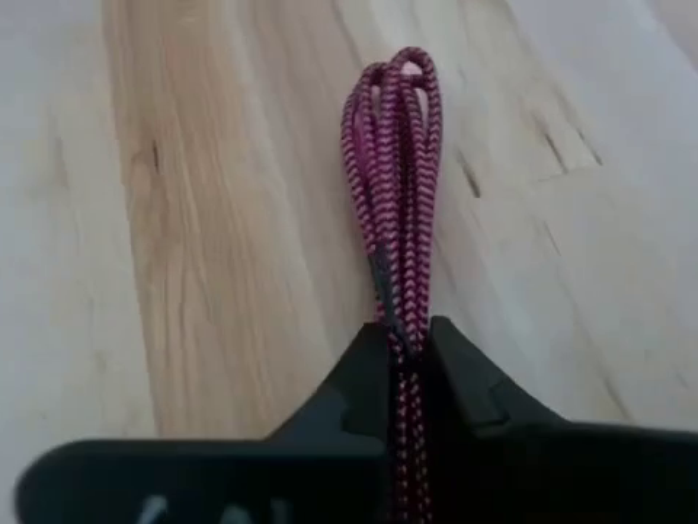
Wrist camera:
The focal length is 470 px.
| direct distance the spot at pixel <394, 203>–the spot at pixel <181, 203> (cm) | 5 |
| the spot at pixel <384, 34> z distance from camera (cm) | 12 |
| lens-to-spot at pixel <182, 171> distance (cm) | 11 |
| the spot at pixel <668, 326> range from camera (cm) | 10 |
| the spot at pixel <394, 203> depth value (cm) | 10 |
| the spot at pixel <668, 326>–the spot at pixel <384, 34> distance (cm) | 10 |
